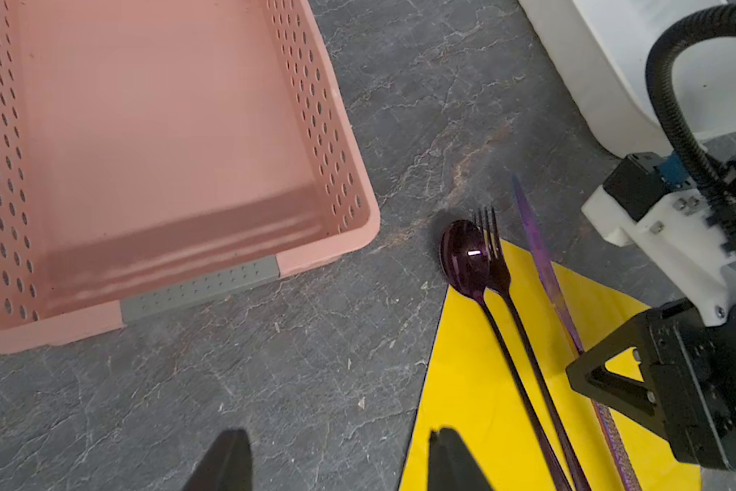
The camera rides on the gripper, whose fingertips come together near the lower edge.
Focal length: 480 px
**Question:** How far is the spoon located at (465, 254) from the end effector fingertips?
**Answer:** Approximately 0.271 metres

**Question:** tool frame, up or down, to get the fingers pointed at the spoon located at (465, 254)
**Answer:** Down

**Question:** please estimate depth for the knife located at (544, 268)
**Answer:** Approximately 0.378 metres

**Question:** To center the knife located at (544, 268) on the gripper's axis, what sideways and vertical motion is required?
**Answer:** 0.166 metres to the right and 0.137 metres down

